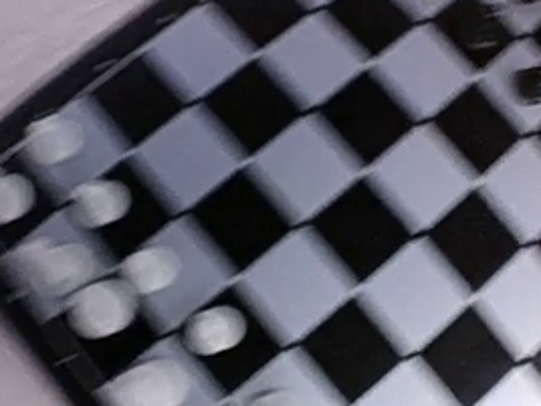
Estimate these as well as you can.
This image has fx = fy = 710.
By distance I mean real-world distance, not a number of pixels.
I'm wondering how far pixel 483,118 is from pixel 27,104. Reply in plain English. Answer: The distance is about 0.183 metres.
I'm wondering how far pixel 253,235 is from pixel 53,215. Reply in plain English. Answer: The distance is about 0.076 metres.
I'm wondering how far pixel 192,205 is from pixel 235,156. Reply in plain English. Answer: The distance is about 0.025 metres.
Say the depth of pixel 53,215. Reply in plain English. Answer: Roughly 0.262 metres from the viewpoint.
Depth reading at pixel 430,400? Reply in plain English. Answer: Its depth is about 0.252 metres.
